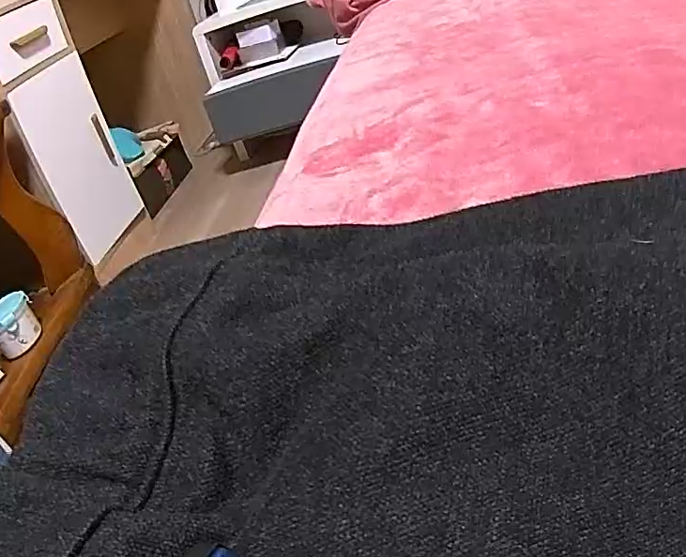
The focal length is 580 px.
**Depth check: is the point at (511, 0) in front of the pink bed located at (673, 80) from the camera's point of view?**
No.

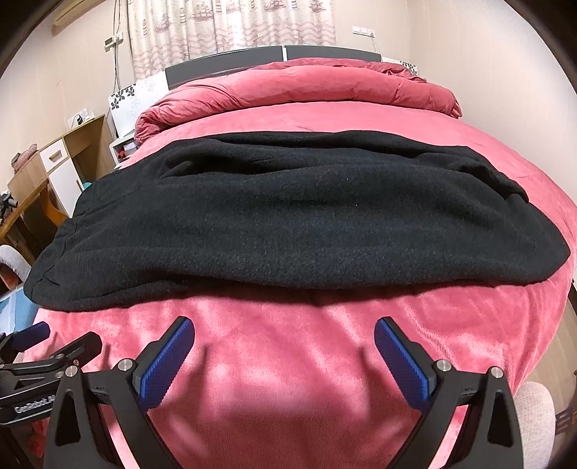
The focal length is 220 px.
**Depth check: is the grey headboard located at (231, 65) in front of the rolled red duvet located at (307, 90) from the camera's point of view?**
No.

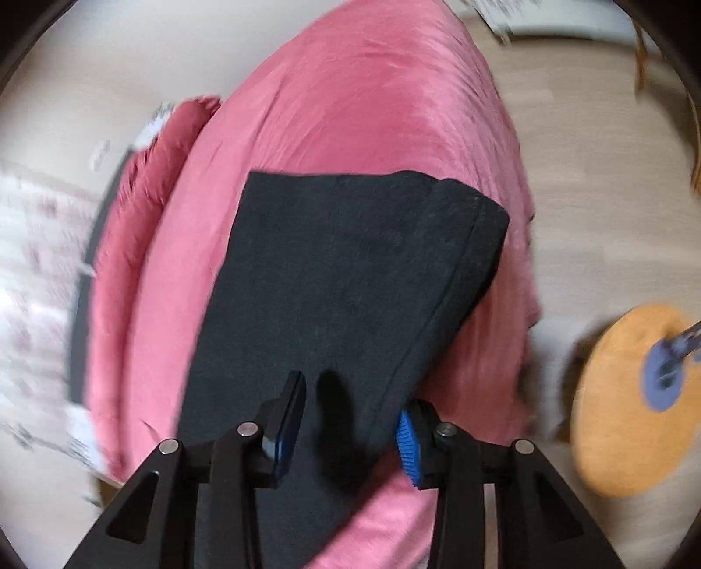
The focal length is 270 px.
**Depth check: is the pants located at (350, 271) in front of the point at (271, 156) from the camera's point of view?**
Yes.

